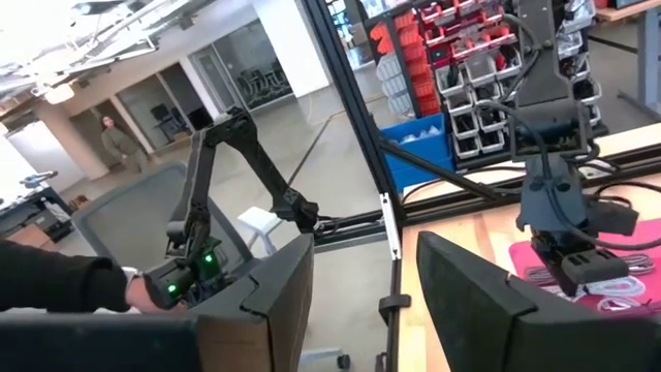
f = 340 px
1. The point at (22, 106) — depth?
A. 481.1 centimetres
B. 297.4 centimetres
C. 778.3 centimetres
A. 481.1 centimetres
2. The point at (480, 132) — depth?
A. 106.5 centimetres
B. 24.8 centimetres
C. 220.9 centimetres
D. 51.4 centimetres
C. 220.9 centimetres
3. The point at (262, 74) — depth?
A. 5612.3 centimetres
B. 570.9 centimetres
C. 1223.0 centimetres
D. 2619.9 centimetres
B. 570.9 centimetres
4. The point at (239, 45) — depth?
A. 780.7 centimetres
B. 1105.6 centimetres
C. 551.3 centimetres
C. 551.3 centimetres
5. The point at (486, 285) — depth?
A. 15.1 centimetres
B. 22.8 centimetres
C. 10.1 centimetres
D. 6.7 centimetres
D. 6.7 centimetres
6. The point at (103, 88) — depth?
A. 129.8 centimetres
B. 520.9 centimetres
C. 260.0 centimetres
B. 520.9 centimetres
